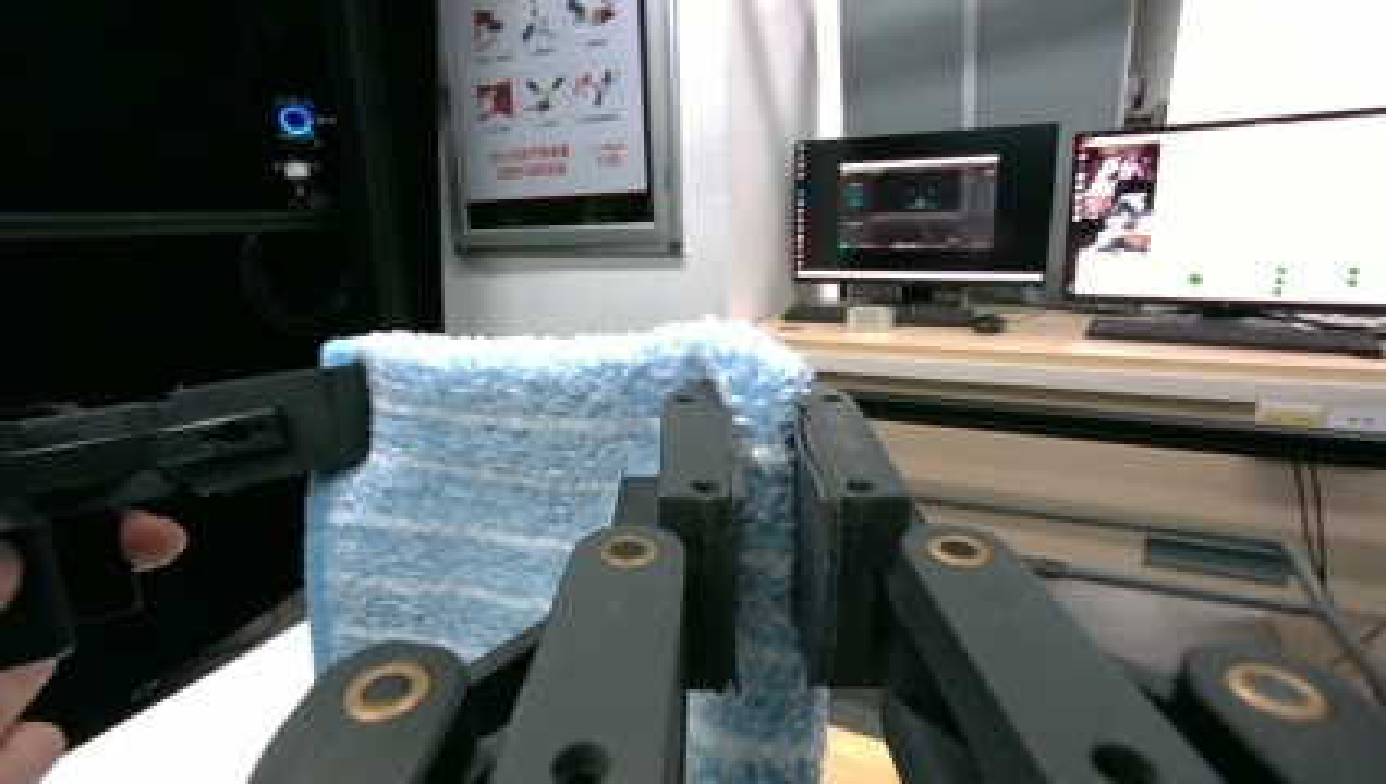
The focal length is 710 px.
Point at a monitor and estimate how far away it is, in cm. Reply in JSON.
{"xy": [1224, 210], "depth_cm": 137.6}
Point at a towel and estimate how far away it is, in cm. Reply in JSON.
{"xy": [511, 416], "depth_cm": 15.1}
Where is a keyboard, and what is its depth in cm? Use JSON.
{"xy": [1201, 334], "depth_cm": 131.5}
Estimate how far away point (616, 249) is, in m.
1.610
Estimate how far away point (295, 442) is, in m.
0.163
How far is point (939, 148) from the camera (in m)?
1.661
